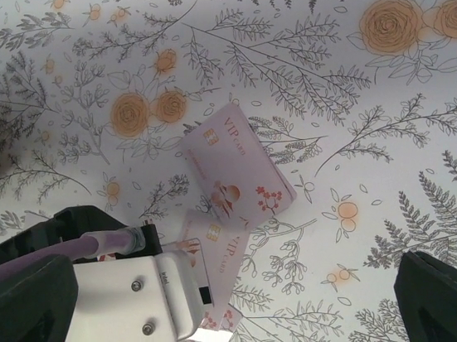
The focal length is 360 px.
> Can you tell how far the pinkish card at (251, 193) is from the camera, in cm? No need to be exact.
around 26 centimetres
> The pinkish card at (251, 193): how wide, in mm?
around 56 millimetres
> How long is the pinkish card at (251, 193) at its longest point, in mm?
around 89 millimetres
